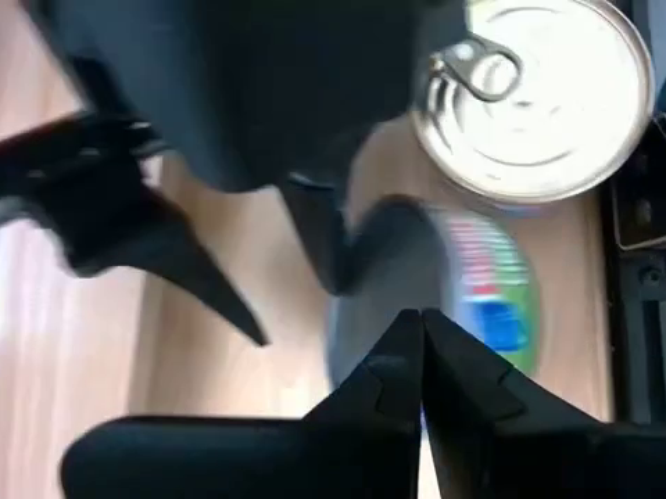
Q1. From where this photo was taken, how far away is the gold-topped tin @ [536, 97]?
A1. 6.1 in.

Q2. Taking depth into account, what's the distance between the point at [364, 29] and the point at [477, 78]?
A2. 4.5 in.

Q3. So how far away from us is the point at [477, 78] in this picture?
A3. 6.4 in.

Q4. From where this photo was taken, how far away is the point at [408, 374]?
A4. 2.7 in.

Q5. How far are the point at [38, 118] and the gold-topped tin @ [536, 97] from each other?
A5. 8.2 in.

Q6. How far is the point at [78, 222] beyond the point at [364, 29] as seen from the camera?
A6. 1.6 in.

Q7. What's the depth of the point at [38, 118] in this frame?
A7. 8.2 in.

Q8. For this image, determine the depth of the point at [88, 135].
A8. 4.2 in.

